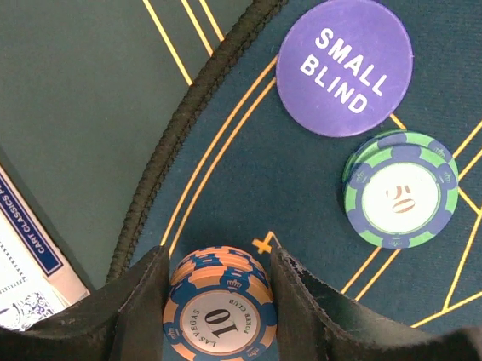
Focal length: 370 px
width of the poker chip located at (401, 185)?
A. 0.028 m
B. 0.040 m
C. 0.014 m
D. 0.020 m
B
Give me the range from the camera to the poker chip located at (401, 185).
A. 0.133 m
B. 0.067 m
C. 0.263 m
A
